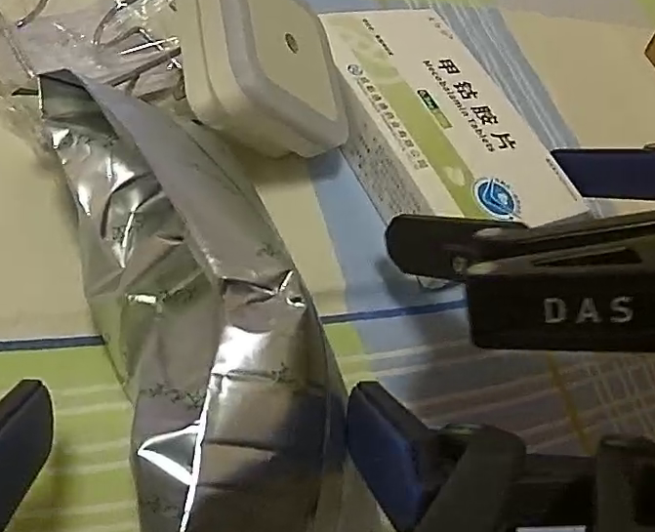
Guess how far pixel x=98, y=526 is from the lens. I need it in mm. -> 170
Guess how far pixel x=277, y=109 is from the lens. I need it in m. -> 0.211
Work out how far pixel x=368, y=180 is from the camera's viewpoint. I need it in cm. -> 26.3
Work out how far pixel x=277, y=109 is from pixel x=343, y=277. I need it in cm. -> 6.1
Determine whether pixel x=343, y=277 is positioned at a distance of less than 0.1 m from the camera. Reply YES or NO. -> NO
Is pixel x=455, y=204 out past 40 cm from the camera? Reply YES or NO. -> NO
